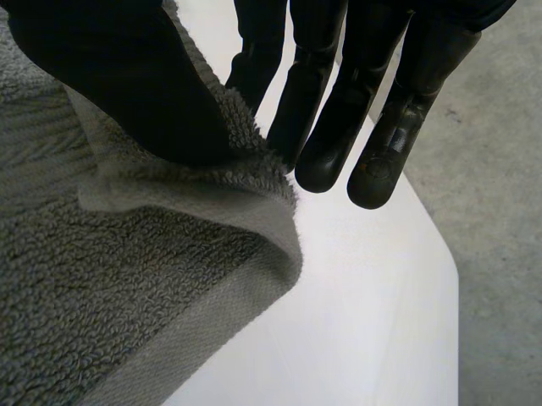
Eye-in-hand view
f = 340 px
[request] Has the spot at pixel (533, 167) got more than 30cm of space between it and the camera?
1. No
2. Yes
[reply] 2
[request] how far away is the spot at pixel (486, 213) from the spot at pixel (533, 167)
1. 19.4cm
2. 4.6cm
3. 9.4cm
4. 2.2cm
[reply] 3
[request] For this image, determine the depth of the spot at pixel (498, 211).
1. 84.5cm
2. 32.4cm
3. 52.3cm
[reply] 3
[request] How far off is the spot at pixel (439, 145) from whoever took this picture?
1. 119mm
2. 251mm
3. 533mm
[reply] 3
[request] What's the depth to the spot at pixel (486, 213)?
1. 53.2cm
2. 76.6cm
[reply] 1
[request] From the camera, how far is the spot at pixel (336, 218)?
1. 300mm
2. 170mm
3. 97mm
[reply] 1
